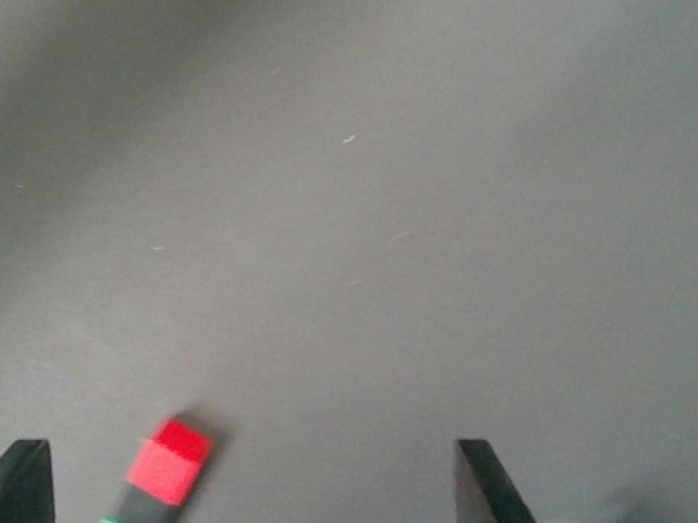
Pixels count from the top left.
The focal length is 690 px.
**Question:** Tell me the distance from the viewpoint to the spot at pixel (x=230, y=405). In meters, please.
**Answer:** 0.467m

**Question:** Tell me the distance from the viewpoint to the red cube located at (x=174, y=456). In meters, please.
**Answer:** 0.441m

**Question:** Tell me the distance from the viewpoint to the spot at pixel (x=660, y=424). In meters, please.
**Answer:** 0.454m

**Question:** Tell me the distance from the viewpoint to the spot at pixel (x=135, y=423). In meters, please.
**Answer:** 0.473m

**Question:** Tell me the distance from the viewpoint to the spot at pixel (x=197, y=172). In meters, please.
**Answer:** 0.438m

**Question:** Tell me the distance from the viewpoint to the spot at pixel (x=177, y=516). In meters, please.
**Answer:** 0.475m

